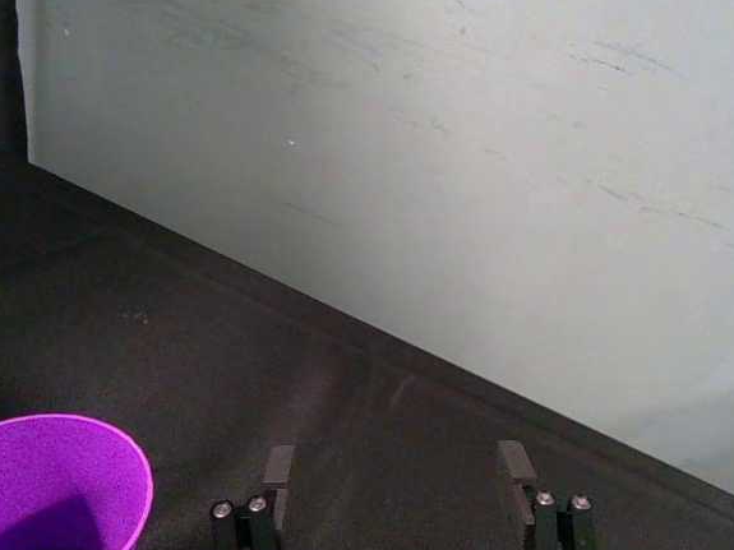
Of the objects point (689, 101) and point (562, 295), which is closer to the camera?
point (689, 101)

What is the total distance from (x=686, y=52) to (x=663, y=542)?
0.482 meters

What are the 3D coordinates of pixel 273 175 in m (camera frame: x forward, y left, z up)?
(0.735, 0.136, 0.146)

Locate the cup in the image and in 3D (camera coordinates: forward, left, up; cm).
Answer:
[44, 491], at (17.0, 11.1, -7.5)

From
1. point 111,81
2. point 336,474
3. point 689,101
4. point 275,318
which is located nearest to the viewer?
point 336,474

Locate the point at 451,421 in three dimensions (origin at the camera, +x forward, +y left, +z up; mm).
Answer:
(356, -60, -104)

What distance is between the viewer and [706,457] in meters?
0.684

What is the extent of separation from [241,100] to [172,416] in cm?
54.0

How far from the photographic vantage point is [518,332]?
70.4 cm

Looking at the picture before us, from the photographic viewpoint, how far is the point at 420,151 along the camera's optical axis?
0.657m

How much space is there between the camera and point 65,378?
0.284m

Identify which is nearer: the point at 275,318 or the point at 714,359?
the point at 275,318

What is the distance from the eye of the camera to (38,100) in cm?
82.2

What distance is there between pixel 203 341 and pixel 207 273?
0.087 meters

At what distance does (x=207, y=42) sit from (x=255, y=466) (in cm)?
62.2

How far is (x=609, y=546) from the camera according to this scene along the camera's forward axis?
1.020ft

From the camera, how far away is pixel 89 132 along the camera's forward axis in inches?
31.94

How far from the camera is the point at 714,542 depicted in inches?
13.31
